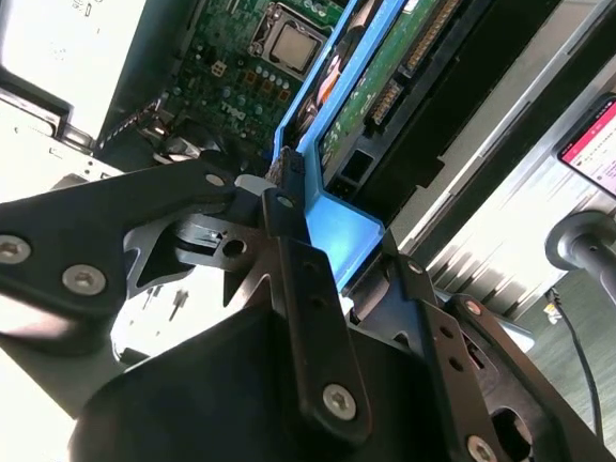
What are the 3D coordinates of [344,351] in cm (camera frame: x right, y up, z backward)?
(0.6, -2.1, -7.3)

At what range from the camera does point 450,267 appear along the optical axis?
537mm

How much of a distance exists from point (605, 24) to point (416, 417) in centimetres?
26.9

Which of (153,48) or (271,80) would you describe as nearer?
(153,48)

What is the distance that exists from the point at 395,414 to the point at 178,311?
20.00 inches

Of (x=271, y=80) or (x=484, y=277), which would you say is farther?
(x=484, y=277)

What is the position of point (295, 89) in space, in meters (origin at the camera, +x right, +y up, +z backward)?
(-0.012, 0.138, -0.410)

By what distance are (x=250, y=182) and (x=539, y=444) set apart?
0.10m

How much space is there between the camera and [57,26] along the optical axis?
256 millimetres

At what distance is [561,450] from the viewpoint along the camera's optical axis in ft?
0.28

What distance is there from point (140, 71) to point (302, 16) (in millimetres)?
155

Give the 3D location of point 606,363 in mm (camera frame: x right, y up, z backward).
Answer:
(1239, -548, -1780)

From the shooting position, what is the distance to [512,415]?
0.10 m

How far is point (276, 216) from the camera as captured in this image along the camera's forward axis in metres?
0.11

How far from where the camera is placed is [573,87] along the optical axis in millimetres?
259

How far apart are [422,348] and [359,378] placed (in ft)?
0.08

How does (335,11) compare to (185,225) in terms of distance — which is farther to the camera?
(335,11)

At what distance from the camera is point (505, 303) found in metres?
0.56

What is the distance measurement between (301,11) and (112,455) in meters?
0.40

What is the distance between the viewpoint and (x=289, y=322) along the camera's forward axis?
0.07 meters

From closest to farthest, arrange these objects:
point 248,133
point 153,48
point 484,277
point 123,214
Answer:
point 123,214
point 153,48
point 248,133
point 484,277

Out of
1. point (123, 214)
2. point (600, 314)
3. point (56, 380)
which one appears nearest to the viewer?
point (56, 380)

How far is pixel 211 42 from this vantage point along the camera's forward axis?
39.1 centimetres
